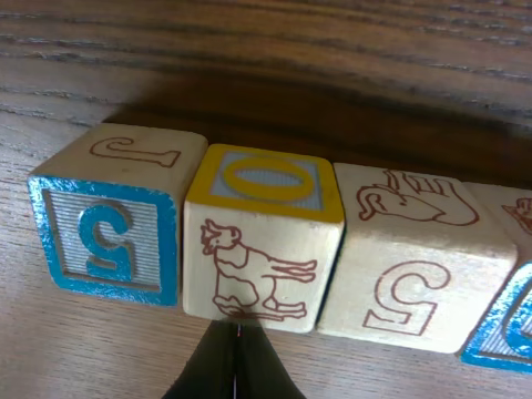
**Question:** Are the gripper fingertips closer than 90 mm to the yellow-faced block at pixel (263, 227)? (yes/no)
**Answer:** yes

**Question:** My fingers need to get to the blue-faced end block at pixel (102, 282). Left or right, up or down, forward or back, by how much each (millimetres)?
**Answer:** left 29 mm, up 22 mm and back 8 mm

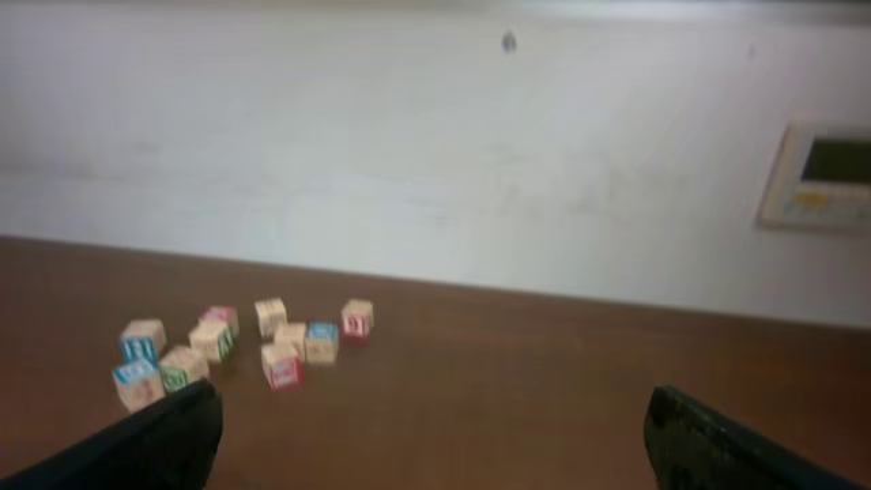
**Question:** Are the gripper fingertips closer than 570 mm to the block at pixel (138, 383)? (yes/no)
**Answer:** yes

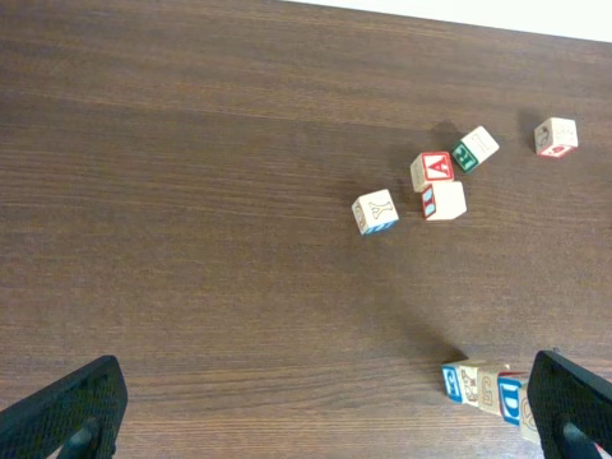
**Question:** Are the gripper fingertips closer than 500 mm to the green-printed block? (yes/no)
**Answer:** yes

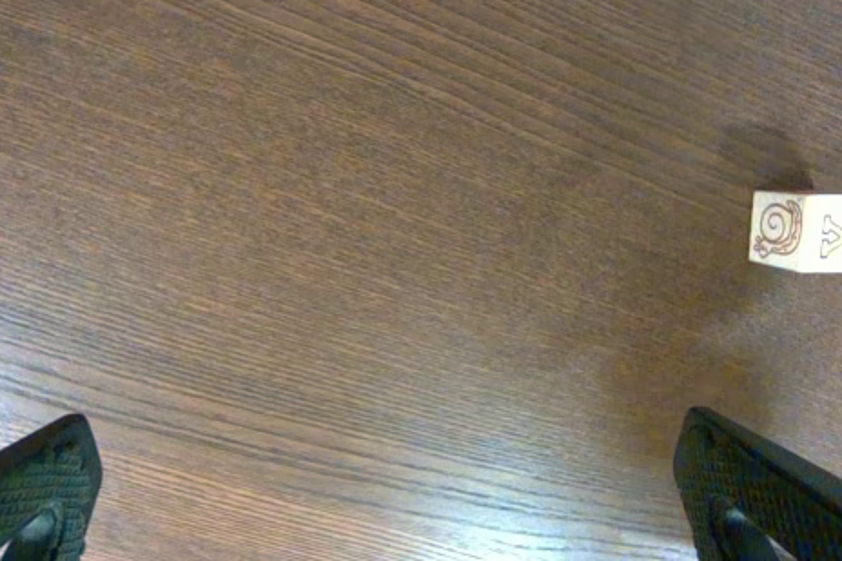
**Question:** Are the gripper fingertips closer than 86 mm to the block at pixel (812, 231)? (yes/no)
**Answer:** no

